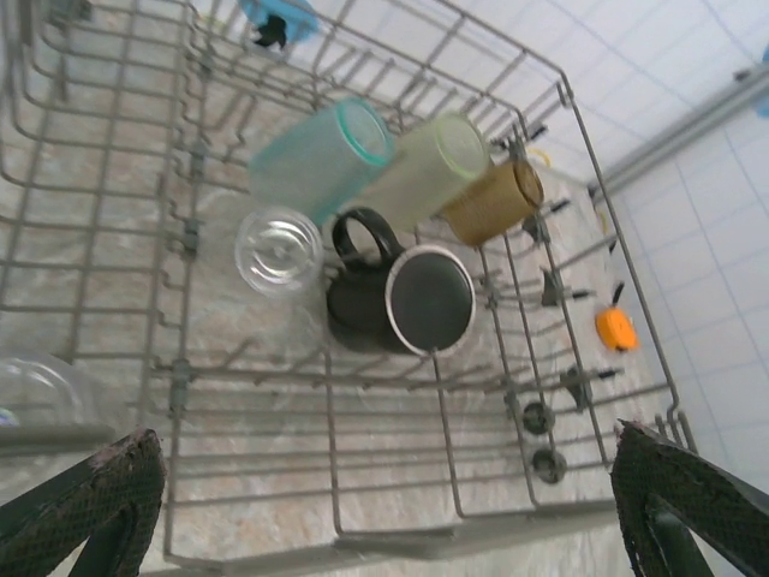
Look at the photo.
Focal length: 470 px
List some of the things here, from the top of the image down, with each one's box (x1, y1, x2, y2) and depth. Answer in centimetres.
gray dish rack: [0, 0, 695, 575]; 39.5 cm
clear glass: [249, 99, 394, 226]; 33.3 cm
clear glass: [353, 113, 490, 231]; 36.1 cm
brown glass cup: [442, 160, 544, 246]; 43.3 cm
black mug: [327, 208, 476, 356]; 33.0 cm
clear glass: [234, 208, 323, 297]; 29.4 cm
orange plastic object: [596, 307, 639, 351]; 64.2 cm
clear glass: [0, 349, 124, 504]; 18.3 cm

